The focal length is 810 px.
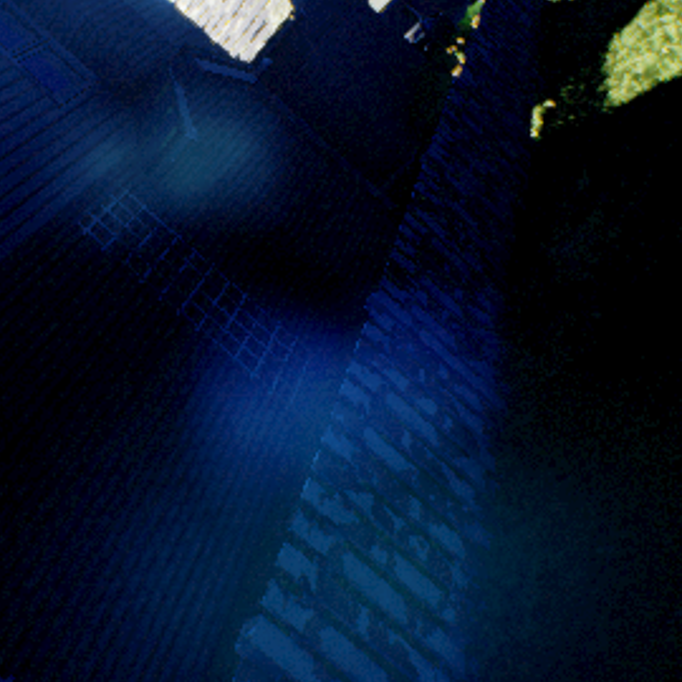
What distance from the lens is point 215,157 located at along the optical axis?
9648 mm

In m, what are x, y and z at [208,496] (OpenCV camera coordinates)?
(-1.26, 1.42, 7.58)

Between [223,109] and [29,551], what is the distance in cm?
642

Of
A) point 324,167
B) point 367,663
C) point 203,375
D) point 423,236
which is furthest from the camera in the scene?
point 324,167

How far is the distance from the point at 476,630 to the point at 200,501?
3.74 m

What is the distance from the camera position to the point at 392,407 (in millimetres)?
4865

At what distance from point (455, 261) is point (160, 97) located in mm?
4878

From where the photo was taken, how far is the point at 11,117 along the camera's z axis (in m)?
8.44

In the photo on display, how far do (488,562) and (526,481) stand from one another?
1.78ft

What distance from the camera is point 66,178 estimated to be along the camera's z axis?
854 cm

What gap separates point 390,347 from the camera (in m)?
5.22

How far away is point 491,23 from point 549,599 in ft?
33.4

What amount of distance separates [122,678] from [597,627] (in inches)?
152

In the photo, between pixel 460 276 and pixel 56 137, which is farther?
pixel 56 137

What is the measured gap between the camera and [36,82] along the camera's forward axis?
8.98 m

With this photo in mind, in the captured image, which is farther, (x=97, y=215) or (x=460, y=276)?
(x=97, y=215)

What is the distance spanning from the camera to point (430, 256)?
634cm

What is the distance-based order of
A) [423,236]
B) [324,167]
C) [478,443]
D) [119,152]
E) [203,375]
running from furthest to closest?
[324,167]
[119,152]
[203,375]
[423,236]
[478,443]

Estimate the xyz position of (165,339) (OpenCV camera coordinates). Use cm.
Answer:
(-184, -3, 827)

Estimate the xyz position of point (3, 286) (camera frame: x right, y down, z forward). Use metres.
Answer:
(-3.14, -0.51, 7.18)

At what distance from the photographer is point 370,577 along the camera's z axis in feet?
13.0

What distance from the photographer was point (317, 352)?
993 cm

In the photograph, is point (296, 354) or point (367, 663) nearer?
point (367, 663)
